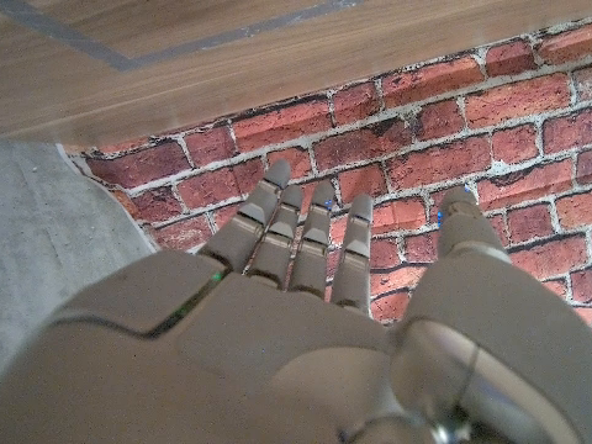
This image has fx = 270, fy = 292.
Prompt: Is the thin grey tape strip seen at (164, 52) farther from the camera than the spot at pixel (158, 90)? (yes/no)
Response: no

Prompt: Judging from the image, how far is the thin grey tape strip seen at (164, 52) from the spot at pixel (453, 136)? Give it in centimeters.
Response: about 45.0 cm

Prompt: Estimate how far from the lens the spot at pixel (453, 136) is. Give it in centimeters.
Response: about 47.0 cm

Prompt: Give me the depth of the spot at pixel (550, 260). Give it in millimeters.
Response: about 454 mm

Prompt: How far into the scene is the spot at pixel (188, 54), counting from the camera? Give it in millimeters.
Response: about 277 mm

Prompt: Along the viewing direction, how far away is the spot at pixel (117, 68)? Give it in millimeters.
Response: about 277 mm

